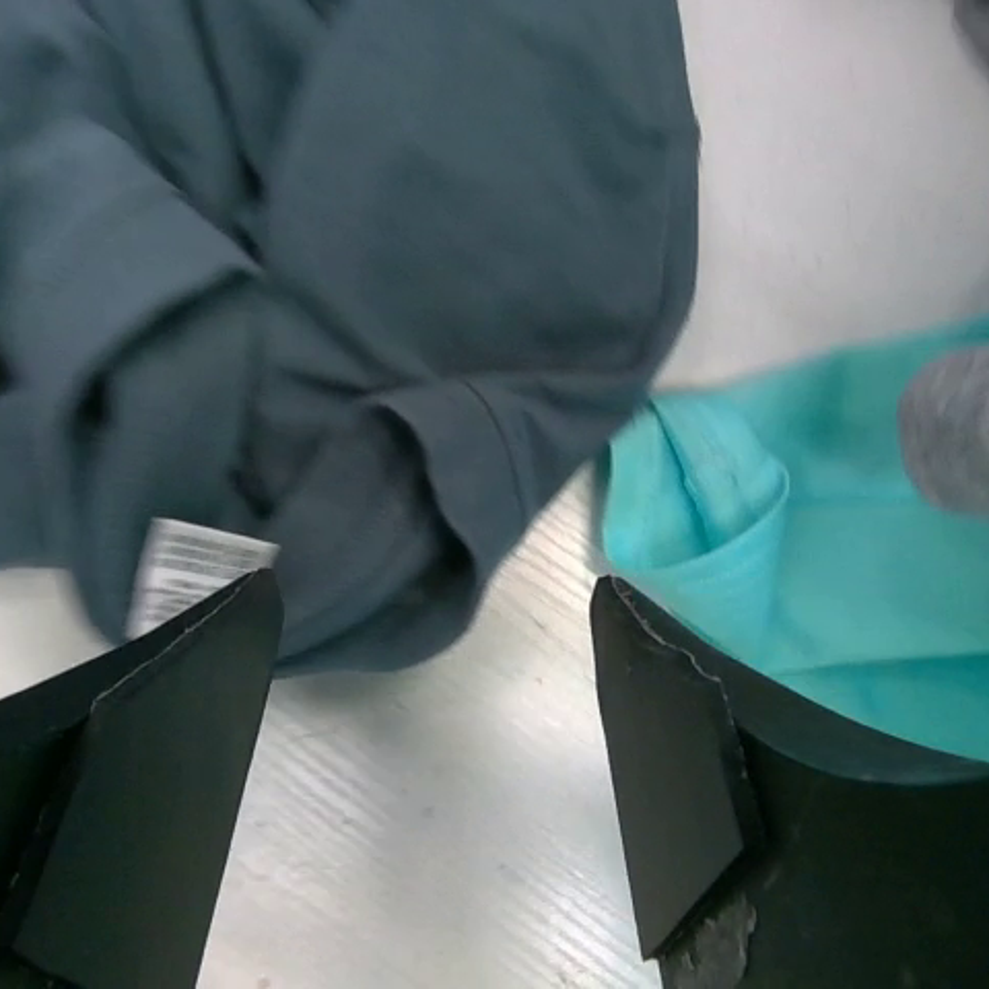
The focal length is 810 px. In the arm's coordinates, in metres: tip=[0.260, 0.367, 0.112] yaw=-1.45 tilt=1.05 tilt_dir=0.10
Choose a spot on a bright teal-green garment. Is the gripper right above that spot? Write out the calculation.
Bright teal-green garment: at (767, 516)
Going straight down, the gripper lands at: (434, 607)
Offset right in the picture ≈ 0.089 m
Offset up in the picture ≈ 0.026 m
Picture right, in the arm's axes = (cos(yaw), sin(yaw)) = (cos(-1.45), sin(-1.45)) = (0.121, -0.993)
Picture up, in the arm's axes = (-sin(yaw), cos(yaw)) = (0.993, 0.121)
Move = offset right × picture right + offset up × picture up = 0.089 × (0.121, -0.993) + 0.026 × (0.993, 0.121) = (0.037, -0.085) m
Goal = tip + move = (0.260, 0.367) + (0.037, -0.085) = (0.297, 0.282) m
Distance to move = √(0.037² + (-0.085)²) = 0.093 m
Lined up (within 0.02 m)? 0.093 ≥ 0.02, so no
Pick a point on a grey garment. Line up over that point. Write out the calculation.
Grey garment: at (324, 277)
Going straight down, the gripper lands at: (434, 607)
Offset right in the picture ≈ -0.029 m
Offset up in the picture ≈ 0.083 m
Picture right, in the arm's axes = (cos(yaw), sin(yaw)) = (cos(-1.45), sin(-1.45)) = (0.121, -0.993)
Picture up, in the arm's axes = (-sin(yaw), cos(yaw)) = (0.993, 0.121)
Move = offset right × picture right + offset up × picture up = -0.029 × (0.121, -0.993) + 0.083 × (0.993, 0.121) = (0.079, 0.039) m
Goal = tip + move = (0.260, 0.367) + (0.079, 0.039) = (0.339, 0.406) m
Distance to move = √(0.079² + 0.039²) = 0.088 m
Lined up to begin with (within 0.02 m)? 0.088 ≥ 0.02, so no
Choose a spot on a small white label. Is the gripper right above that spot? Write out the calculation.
Small white label: at (190, 561)
Going straight down, the gripper lands at: (434, 607)
Offset right in the picture ≈ -0.055 m
Offset up in the picture ≈ 0.009 m
Picture right, in the arm's axes = (cos(yaw), sin(yaw)) = (cos(-1.45), sin(-1.45)) = (0.121, -0.993)
Picture up, in the arm's axes = (-sin(yaw), cos(yaw)) = (0.993, 0.121)
Move = offset right × picture right + offset up × picture up = -0.055 × (0.121, -0.993) + 0.009 × (0.993, 0.121) = (0.002, 0.056) m
Goal = tip + move = (0.260, 0.367) + (0.002, 0.056) = (0.262, 0.423) m
Distance to move = √(0.002² + 0.056²) = 0.056 m
Lined up (within 0.02 m)? 0.056 ≥ 0.02, so no
